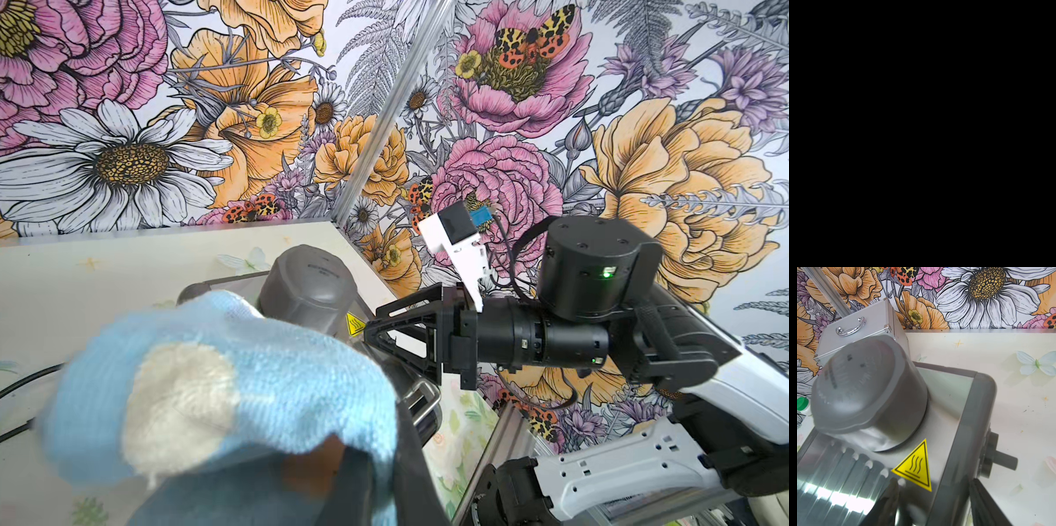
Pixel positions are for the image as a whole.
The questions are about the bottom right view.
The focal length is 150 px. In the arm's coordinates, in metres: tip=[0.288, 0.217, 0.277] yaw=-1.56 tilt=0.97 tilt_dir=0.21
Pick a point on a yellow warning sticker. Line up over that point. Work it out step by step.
Yellow warning sticker: pixel (917, 466)
Where the gripper would land: (936, 485)
Offset right in the picture ≈ -0.015 m
Offset up in the picture ≈ 0.011 m
Picture right, in the arm's axes = (cos(yaw), sin(yaw)) = (cos(-1.56), sin(-1.56)) = (0.011, -1.000)
Picture up, in the arm's axes = (-sin(yaw), cos(yaw)) = (1.000, 0.011)
Move = offset right × picture right + offset up × picture up = -0.015 × (0.011, -1.000) + 0.011 × (1.000, 0.011) = (0.011, 0.015) m
New position = tip + move = (0.288, 0.217) + (0.011, 0.015) = (0.299, 0.232) m
Length of the move = √(0.011² + 0.015²) = 0.019 m
Lined up to begin with (within 0.02 m)? 0.019 < 0.02, so yes
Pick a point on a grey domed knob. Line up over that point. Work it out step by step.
Grey domed knob: pixel (865, 388)
Where the gripper would land: (936, 485)
Offset right in the picture ≈ -0.031 m
Offset up in the picture ≈ 0.046 m
Picture right, in the arm's axes = (cos(yaw), sin(yaw)) = (cos(-1.56), sin(-1.56)) = (0.011, -1.000)
Picture up, in the arm's axes = (-sin(yaw), cos(yaw)) = (1.000, 0.011)
Move = offset right × picture right + offset up × picture up = -0.031 × (0.011, -1.000) + 0.046 × (1.000, 0.011) = (0.046, 0.032) m
New position = tip + move = (0.288, 0.217) + (0.046, 0.032) = (0.334, 0.249) m
Length of the move = √(0.046² + 0.032²) = 0.056 m
Lined up to begin with (within 0.02 m)? 0.056 ≥ 0.02, so no
